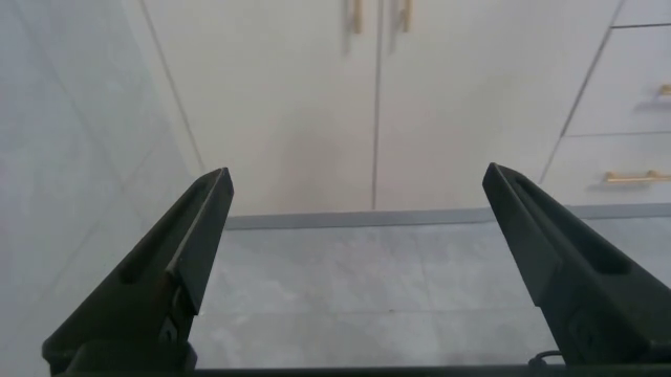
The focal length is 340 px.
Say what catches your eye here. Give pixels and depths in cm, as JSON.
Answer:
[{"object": "grey floor tiles", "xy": [314, 313], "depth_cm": 79.2}]

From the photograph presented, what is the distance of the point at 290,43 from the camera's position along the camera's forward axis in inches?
23.58

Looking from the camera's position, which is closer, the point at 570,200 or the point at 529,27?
the point at 529,27

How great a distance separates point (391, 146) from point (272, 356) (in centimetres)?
52.2

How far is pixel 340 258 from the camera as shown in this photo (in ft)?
3.011

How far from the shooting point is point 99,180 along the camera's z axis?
1.748 ft

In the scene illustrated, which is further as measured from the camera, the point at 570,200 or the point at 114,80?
the point at 570,200

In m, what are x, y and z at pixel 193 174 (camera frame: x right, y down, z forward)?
(-0.328, -0.039, 0.799)

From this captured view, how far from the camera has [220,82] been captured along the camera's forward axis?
0.644 m

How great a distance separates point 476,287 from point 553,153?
361 mm

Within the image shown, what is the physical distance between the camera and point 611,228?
36.82 inches

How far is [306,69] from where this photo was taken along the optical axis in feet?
2.071

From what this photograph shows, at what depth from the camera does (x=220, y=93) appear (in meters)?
0.661

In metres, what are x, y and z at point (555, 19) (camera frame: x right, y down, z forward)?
(0.383, -0.296, 0.579)

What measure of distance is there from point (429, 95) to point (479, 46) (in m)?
0.121

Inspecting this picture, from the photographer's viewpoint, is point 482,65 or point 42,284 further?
point 482,65

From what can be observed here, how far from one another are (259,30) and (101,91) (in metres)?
0.273

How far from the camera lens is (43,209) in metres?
0.443
